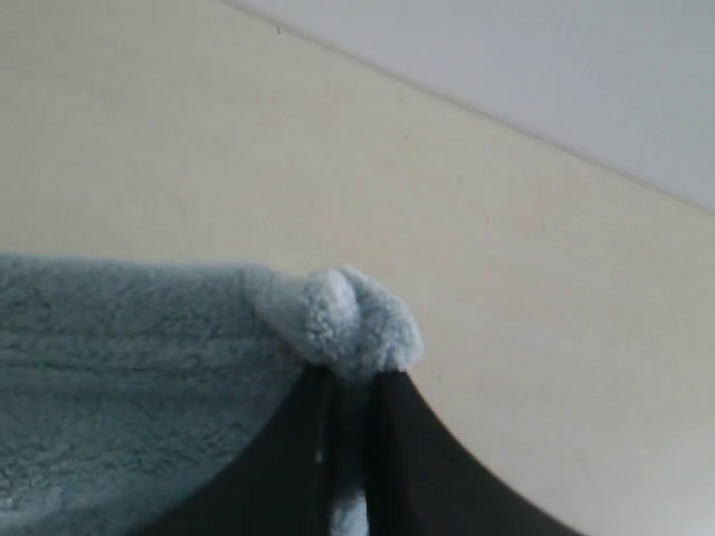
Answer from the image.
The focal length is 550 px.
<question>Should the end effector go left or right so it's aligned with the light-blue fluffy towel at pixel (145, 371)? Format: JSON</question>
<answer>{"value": "left"}</answer>
